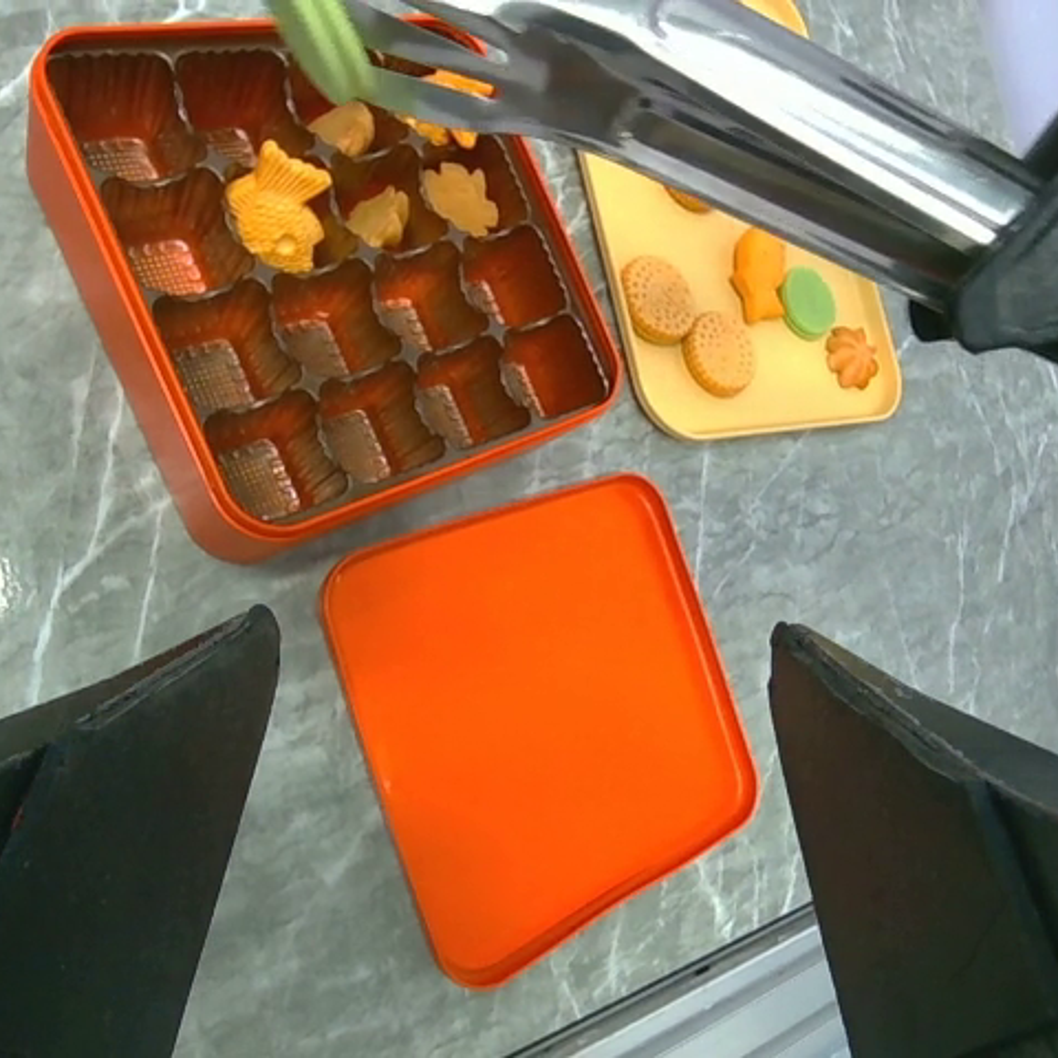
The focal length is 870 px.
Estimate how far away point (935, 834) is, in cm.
8.5
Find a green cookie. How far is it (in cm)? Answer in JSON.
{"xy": [810, 307], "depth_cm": 53.3}
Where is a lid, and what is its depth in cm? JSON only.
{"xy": [536, 688], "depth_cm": 39.1}
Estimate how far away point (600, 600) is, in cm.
41.8
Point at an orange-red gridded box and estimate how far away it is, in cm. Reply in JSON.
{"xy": [221, 527], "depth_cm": 29.6}
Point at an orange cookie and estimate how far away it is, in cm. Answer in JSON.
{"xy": [653, 285], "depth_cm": 46.1}
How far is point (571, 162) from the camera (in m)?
0.465
